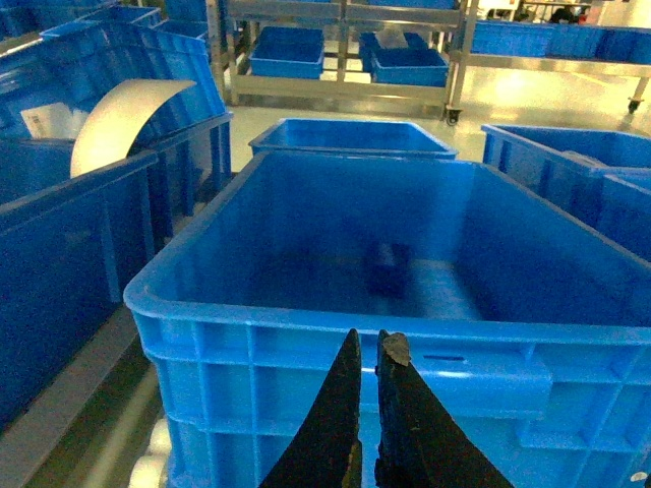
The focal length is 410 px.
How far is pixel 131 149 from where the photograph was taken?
534 mm

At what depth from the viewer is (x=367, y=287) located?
554mm

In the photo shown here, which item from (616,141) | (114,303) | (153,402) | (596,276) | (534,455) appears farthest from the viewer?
(616,141)

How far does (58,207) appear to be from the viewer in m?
0.361

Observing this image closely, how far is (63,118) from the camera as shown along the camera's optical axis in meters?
0.584

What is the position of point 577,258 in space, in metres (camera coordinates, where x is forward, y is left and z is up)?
(0.342, -0.201, -0.004)

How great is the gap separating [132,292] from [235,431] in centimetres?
9.1

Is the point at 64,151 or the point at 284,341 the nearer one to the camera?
the point at 284,341

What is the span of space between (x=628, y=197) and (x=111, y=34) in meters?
0.704

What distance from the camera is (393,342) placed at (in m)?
0.093

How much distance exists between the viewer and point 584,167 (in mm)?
585

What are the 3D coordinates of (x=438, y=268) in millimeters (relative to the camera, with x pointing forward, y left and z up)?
(608, -152, -22)

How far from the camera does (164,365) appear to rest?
0.697ft

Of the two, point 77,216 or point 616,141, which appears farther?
point 616,141

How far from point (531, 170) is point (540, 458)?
0.628 m

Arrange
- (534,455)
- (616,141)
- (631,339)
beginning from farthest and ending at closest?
1. (616,141)
2. (534,455)
3. (631,339)

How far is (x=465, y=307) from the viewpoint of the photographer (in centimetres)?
51.7

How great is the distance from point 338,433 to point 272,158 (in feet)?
1.763

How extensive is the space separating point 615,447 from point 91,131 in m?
0.600

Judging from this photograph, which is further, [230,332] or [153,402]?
[153,402]

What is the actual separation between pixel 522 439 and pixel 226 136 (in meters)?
0.888

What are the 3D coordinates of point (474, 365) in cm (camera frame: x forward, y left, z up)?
(19.5, -6.6, -5.3)

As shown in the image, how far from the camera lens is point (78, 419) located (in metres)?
0.317
